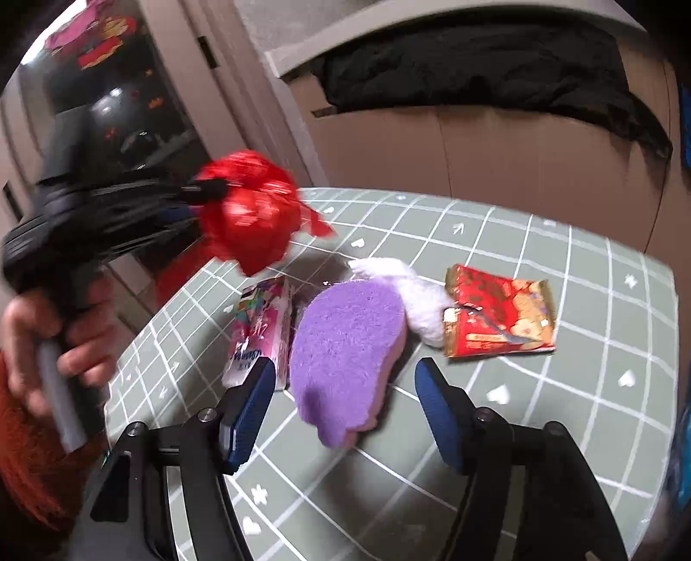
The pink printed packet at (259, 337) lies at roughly 20cm from the camera.
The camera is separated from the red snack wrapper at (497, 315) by 14cm.
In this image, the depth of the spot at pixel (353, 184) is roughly 77cm.
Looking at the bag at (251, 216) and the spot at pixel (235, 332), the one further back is the spot at pixel (235, 332).
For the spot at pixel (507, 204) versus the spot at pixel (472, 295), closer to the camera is the spot at pixel (472, 295).
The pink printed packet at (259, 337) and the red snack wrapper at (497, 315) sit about 17cm from each other.
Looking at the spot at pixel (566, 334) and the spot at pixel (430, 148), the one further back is the spot at pixel (430, 148).
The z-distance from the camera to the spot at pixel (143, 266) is 131cm.
